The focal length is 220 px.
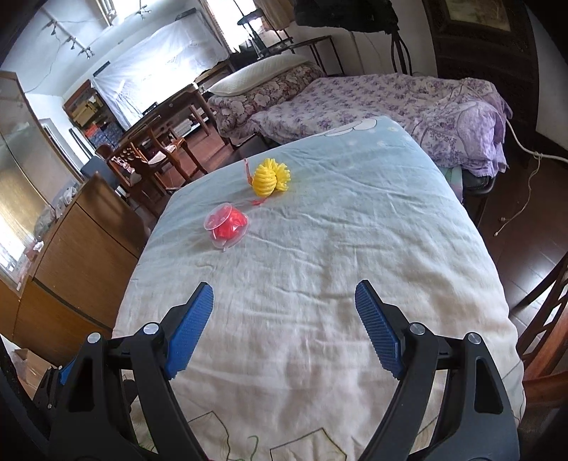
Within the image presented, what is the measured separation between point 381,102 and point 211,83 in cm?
298.0

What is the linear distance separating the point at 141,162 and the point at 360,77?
4.636 feet

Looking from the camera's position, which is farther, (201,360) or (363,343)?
(201,360)

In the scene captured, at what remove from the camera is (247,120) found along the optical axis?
118.7 centimetres

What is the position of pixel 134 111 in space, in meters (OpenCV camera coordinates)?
(-2.234, -1.719, 2.343)

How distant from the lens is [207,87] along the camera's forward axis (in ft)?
8.86

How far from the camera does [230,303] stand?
7.77 inches

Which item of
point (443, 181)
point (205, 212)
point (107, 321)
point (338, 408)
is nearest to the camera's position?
point (338, 408)

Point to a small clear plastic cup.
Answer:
[226, 227]

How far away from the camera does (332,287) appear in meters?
0.17

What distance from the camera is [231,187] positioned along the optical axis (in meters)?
0.33

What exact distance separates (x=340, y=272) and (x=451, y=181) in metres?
0.45

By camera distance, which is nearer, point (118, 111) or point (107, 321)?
point (107, 321)

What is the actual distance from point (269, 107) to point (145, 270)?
1229mm

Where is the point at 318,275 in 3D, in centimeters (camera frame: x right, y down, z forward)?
(2.8, 4.1, 18.1)

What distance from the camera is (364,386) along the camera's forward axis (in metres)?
0.11

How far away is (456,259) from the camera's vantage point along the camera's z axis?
0.430 feet

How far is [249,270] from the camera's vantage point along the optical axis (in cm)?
21.7
